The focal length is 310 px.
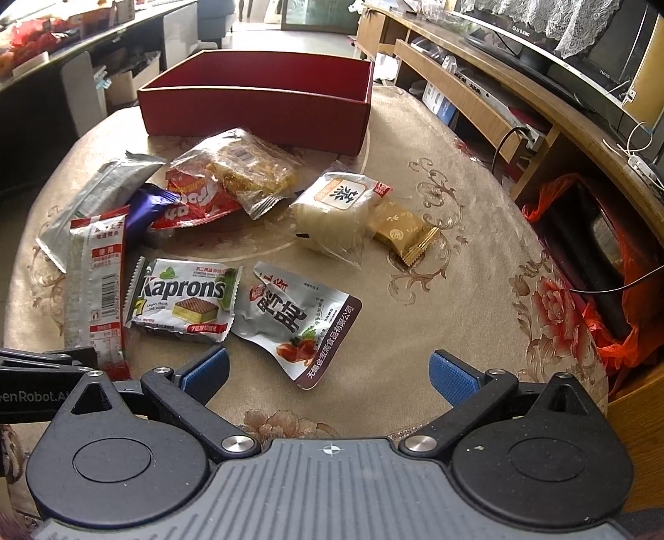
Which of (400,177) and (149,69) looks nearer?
(400,177)

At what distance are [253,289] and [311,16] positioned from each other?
9.166 ft

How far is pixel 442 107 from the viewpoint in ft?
2.377

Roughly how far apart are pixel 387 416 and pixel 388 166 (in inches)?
10.08

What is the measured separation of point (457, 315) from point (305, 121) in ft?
0.789

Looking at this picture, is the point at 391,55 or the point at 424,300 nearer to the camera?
the point at 424,300

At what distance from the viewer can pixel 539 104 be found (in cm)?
34.1

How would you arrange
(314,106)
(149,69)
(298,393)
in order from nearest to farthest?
(298,393) < (314,106) < (149,69)

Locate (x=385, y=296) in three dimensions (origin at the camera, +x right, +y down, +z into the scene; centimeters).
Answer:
(4.1, 1.2, 23.3)

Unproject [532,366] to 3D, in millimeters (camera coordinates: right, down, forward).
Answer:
(170, 72, 215)

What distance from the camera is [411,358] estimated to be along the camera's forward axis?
0.686 ft

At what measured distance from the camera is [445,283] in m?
0.247

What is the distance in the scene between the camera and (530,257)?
28.0cm

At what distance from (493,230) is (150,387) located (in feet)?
1.056

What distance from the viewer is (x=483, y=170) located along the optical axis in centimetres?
35.4

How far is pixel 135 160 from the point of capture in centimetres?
23.9

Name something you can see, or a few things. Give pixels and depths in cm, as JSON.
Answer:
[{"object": "empty red box", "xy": [257, 96], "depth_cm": 27.1}, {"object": "white bun pack", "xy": [332, 212], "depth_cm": 21.8}, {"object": "red packet", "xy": [195, 200], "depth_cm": 24.6}, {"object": "gold packet", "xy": [401, 235], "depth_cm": 25.4}, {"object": "wooden TV bench", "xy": [519, 92], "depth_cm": 36.8}]

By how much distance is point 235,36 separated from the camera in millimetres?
1684
